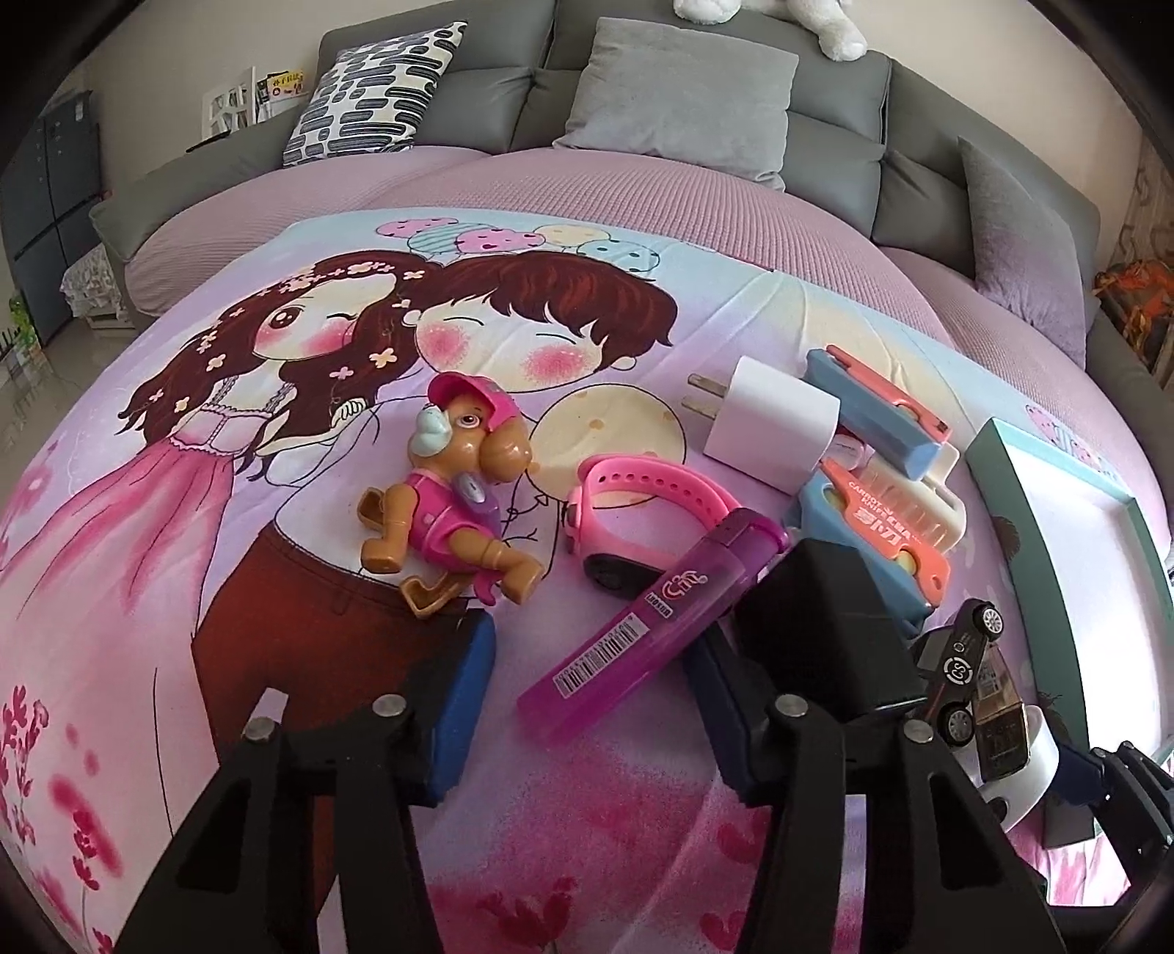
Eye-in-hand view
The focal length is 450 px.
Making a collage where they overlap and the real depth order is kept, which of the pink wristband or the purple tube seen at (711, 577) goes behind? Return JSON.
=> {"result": "the pink wristband"}
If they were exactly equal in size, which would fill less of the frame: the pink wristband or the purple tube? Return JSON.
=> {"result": "the pink wristband"}
